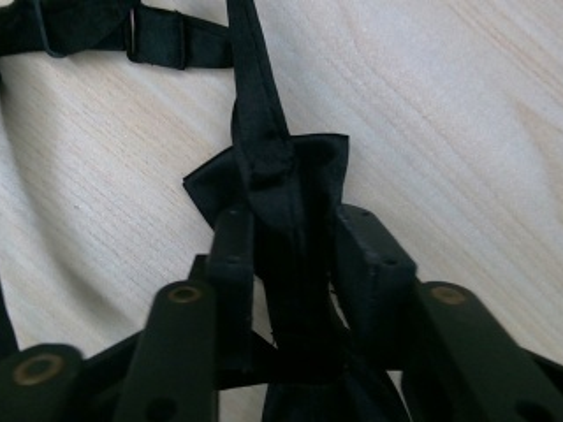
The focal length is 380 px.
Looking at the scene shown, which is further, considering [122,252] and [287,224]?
[122,252]

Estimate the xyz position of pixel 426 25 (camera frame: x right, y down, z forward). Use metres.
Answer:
(0.043, -0.055, 0.115)

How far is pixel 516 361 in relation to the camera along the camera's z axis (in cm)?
5.7

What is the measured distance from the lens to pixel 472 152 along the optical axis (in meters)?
0.119

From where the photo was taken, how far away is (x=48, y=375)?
54mm

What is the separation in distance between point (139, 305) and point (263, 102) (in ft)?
0.241

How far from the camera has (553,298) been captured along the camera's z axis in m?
0.124

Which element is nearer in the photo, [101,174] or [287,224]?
[287,224]

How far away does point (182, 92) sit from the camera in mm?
113

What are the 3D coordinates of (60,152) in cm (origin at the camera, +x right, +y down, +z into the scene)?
(-6.7, -1.8, 11.2)

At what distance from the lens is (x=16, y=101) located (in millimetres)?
110

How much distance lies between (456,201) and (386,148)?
0.027 m

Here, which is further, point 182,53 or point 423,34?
point 423,34

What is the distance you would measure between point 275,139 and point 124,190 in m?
0.054

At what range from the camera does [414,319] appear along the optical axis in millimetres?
71

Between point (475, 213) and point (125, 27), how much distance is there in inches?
4.40

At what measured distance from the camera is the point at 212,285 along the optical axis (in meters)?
0.072

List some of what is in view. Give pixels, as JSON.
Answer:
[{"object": "bow tie", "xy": [266, 153]}]
